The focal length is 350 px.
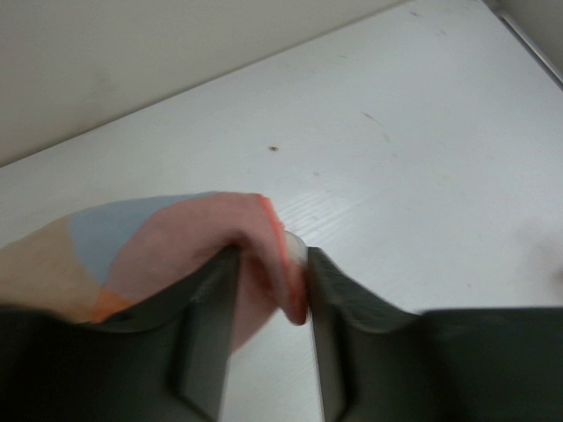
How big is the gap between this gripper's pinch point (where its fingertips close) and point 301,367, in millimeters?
184

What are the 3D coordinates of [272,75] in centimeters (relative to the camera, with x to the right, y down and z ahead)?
(-1.3, -15.6, 38.0)

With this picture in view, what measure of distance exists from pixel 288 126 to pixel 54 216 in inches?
9.35

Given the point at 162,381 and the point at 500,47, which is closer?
the point at 162,381

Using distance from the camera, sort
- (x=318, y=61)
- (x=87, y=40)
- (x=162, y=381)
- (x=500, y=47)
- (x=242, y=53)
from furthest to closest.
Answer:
(x=500, y=47)
(x=318, y=61)
(x=242, y=53)
(x=87, y=40)
(x=162, y=381)

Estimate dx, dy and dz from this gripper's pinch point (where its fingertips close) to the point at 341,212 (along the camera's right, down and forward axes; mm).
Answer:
(63, -20, 193)

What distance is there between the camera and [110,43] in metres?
0.27

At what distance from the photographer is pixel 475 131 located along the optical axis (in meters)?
0.40

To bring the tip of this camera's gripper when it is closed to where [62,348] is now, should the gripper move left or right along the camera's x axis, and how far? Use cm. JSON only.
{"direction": "left", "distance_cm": 1.9}

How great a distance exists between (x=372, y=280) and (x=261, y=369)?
0.423ft

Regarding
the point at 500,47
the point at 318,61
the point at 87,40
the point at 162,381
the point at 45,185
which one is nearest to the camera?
the point at 162,381

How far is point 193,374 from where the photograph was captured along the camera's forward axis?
0.256 ft

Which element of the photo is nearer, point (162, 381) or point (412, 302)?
point (162, 381)

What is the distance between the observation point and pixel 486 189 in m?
0.38

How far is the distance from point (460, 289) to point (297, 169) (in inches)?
7.87

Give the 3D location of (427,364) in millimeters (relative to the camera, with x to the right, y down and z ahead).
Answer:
(15, 15, 35)

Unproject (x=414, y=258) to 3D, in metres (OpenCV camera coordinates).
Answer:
(0.129, 0.041, 0.339)

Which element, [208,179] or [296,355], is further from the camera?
[208,179]

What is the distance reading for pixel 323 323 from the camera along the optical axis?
91 mm

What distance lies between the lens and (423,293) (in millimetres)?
329

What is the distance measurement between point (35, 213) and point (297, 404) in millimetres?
280

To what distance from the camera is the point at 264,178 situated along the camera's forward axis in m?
0.34

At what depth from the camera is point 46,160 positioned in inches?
12.39

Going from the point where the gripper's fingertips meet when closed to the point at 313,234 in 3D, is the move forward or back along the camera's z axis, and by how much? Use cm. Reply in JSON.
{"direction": "forward", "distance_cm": 18.2}

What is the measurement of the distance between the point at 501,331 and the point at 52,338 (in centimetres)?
4.5

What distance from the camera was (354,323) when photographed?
0.218 ft

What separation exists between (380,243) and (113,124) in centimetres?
28.7
